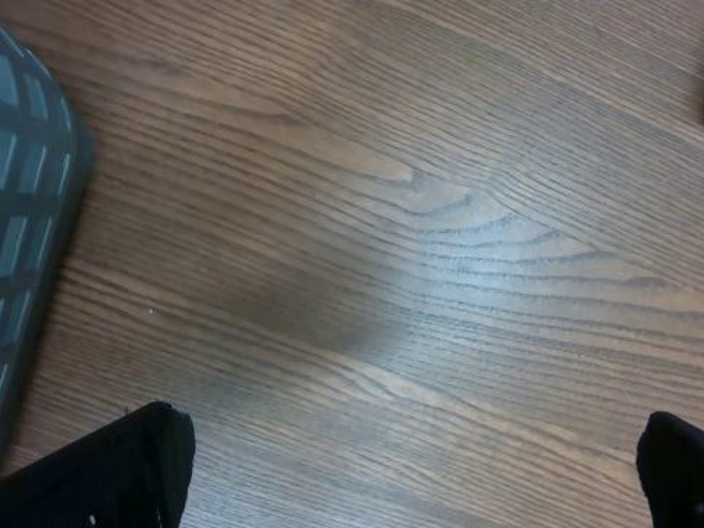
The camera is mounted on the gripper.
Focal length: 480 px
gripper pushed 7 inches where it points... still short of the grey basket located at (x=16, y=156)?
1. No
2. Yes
1
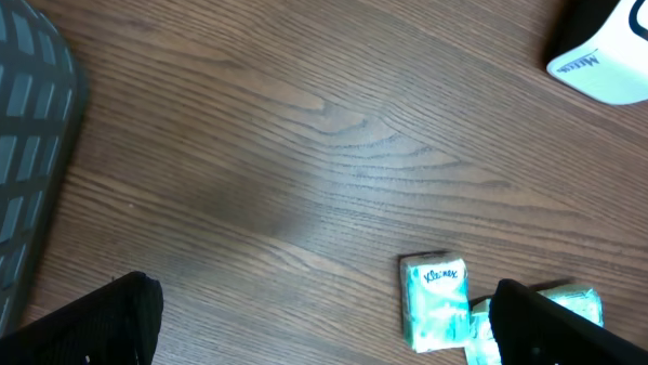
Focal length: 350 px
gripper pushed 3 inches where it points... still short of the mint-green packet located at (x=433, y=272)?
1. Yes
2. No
1
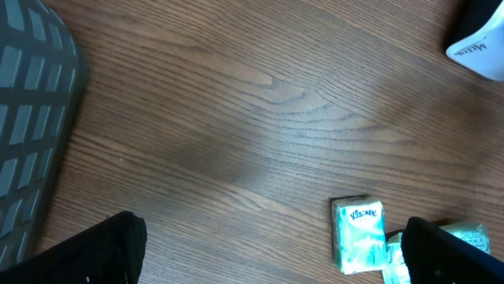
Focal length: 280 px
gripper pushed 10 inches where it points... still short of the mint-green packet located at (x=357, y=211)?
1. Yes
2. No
2
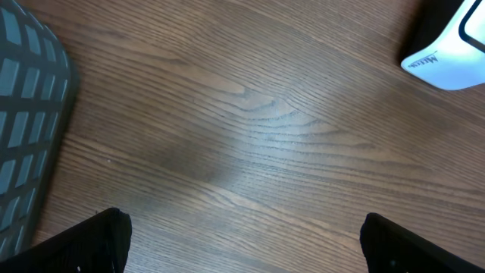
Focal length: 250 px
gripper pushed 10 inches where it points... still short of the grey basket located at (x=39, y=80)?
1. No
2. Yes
1
